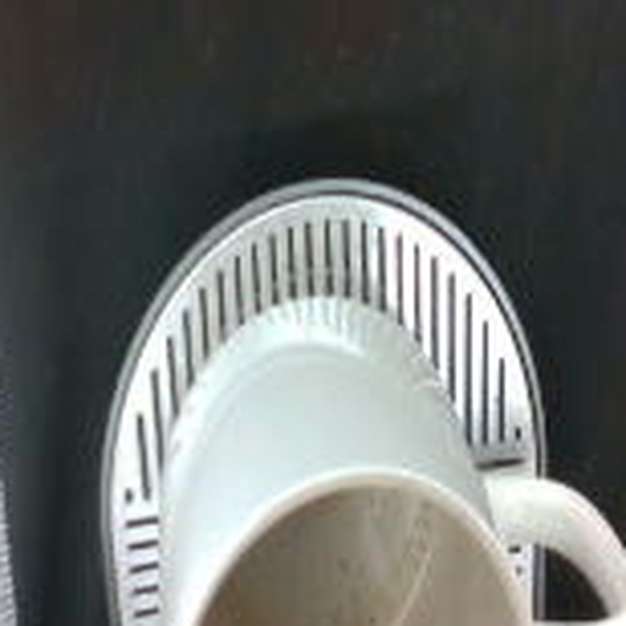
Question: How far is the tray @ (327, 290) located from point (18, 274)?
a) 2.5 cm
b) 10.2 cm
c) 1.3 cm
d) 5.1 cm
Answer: b) 10.2 cm

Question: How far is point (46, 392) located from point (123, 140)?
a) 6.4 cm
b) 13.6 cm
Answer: a) 6.4 cm

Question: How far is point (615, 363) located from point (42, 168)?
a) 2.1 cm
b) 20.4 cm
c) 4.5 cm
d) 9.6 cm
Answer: b) 20.4 cm

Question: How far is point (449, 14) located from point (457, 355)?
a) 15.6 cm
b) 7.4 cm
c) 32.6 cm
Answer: b) 7.4 cm

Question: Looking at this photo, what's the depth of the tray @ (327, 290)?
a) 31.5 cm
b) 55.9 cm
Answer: a) 31.5 cm

